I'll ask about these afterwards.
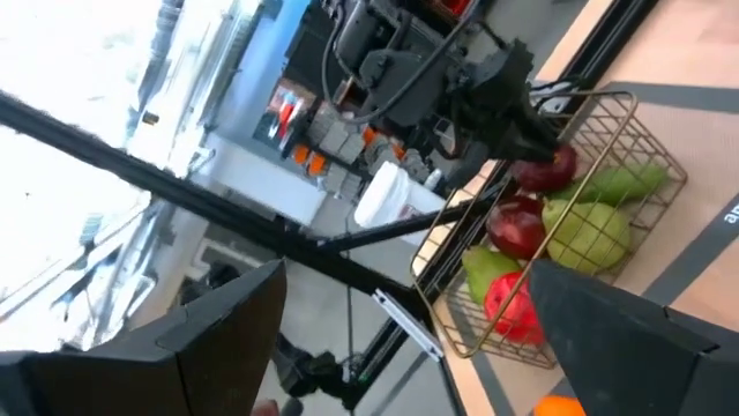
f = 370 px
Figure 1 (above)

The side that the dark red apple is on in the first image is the right.
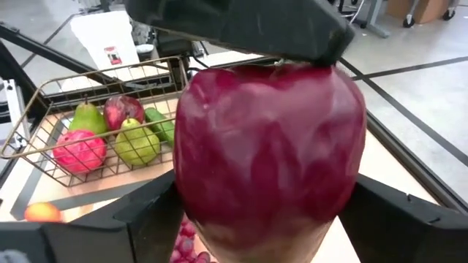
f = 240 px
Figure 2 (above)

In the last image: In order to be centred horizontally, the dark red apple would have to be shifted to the right.
